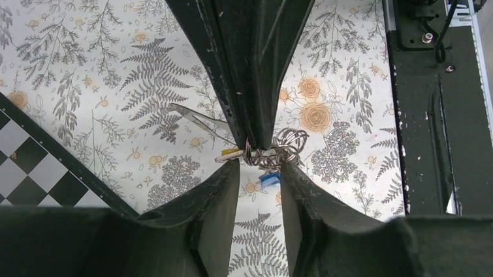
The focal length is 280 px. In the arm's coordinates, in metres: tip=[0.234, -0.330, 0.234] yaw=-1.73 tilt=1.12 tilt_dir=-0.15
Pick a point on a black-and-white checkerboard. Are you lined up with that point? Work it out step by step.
Black-and-white checkerboard: pixel (35, 176)
Where the gripper would land if lowered straight down: (261, 189)
Gap right in the image ≈ -0.281 m
Gap up in the image ≈ 0.015 m
Image right, in the arm's axes = (cos(yaw), sin(yaw)) = (cos(-1.73), sin(-1.73)) = (-0.159, -0.987)
Image up, in the arm's axes = (-sin(yaw), cos(yaw)) = (0.987, -0.159)
Move = gap right · image right + gap up · image up = -0.281 · (-0.159, -0.987) + 0.015 · (0.987, -0.159) = (0.059, 0.275) m
New position = tip + move = (0.234, -0.330) + (0.059, 0.275) = (0.293, -0.055) m
Distance to move = √(0.059² + 0.275²) = 0.281 m
Lined up (within 0.02 m)? 0.281 ≥ 0.02, so no
